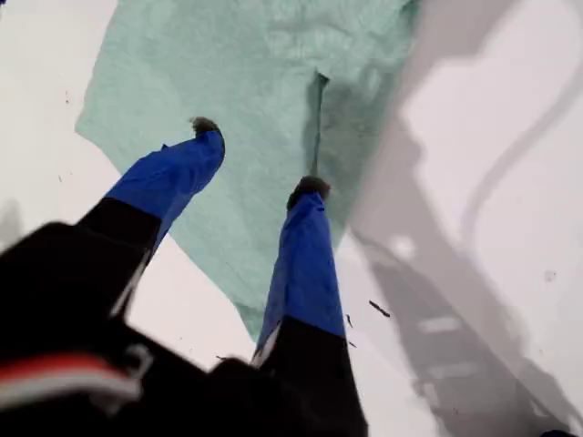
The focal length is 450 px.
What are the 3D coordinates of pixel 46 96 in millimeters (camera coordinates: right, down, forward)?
(-229, -116, 426)

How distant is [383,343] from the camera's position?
0.973 ft

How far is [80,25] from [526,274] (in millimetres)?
384

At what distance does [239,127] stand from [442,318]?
0.605 ft

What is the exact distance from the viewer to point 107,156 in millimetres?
399

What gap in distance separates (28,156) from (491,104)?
1.438 ft

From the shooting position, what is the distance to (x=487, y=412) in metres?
0.27

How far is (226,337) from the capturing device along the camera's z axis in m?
0.37

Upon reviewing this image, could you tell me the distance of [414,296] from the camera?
0.28 m

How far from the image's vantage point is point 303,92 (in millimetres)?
282

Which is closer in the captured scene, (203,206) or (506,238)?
(506,238)

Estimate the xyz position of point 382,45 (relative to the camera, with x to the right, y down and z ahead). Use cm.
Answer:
(5.1, -9.6, 24.8)

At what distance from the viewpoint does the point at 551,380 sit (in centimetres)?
25.0

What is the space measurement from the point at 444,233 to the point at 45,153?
38.8 centimetres

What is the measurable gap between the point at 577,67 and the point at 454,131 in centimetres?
6.1

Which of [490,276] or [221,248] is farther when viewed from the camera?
[221,248]

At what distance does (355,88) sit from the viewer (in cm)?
26.2

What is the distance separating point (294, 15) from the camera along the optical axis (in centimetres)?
26.7

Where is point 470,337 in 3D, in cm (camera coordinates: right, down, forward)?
(10.8, 7.1, 26.7)

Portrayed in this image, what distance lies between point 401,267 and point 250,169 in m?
0.12
